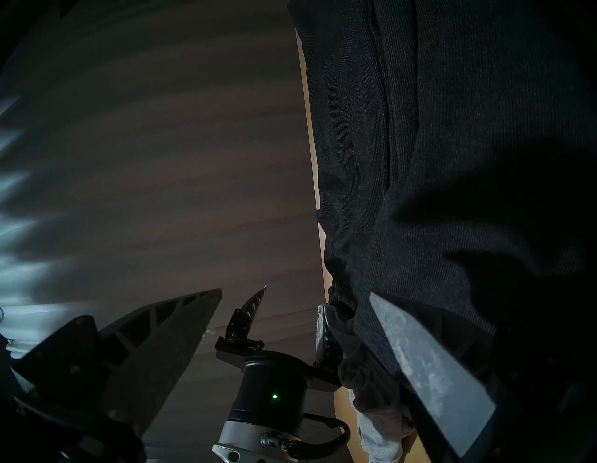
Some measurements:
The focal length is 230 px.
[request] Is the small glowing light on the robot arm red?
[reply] No, it's green.
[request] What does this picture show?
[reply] A dimly lit view past a gripper's two fingers shows dark fabric draped over a surface on the right, with another robot gripper near the bottom and a rippled grey backdrop on the left.
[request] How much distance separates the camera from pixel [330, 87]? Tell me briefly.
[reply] Estimated at 25.5cm.
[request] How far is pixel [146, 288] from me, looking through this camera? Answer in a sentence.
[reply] Pixel [146, 288] sits about 94.8cm away.
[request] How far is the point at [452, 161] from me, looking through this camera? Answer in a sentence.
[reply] I'd estimate 10.3cm.
